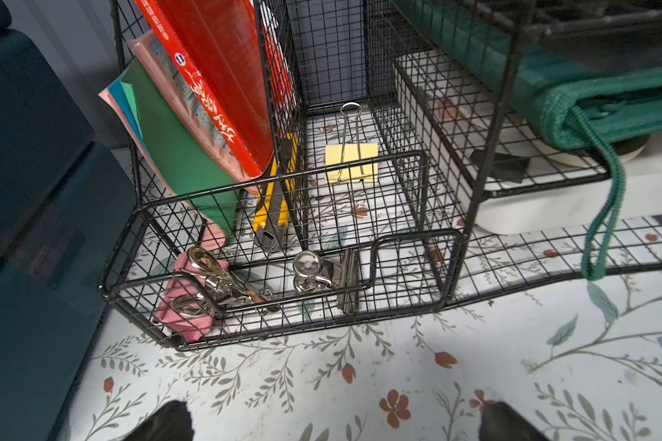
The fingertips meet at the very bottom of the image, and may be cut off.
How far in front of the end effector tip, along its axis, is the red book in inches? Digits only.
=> 7.9
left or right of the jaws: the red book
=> left
